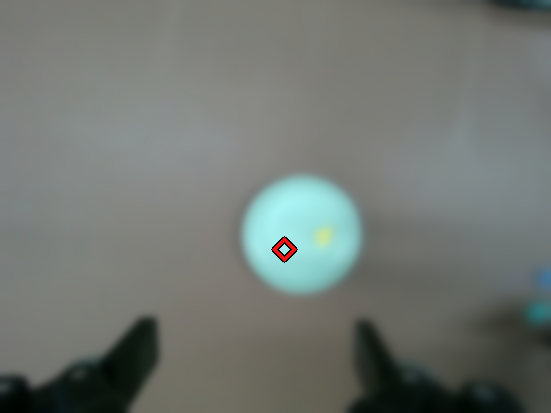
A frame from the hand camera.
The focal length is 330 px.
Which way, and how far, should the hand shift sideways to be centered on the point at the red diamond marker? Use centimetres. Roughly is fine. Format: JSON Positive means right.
{"right_cm": 2}
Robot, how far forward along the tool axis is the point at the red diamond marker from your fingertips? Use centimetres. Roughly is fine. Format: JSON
{"estimate_cm": 42}
